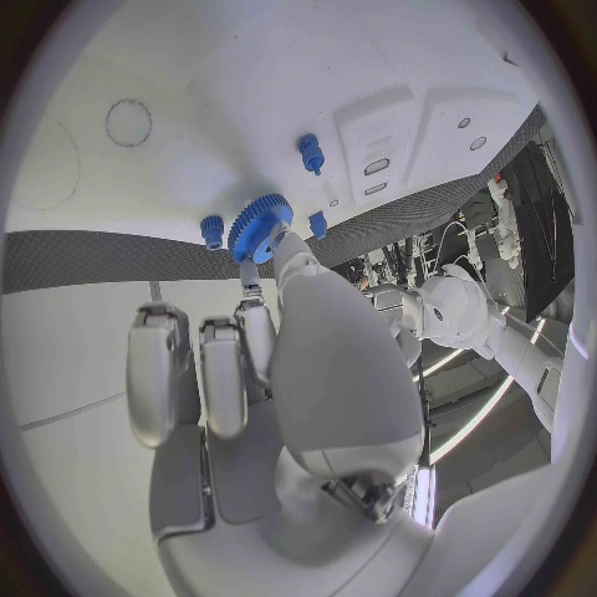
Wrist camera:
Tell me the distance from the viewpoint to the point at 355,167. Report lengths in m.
0.118
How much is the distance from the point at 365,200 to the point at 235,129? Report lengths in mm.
158
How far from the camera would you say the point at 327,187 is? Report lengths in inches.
5.8
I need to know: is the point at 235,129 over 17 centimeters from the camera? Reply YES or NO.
NO.
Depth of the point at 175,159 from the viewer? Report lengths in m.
0.070
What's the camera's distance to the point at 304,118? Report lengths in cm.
7.6
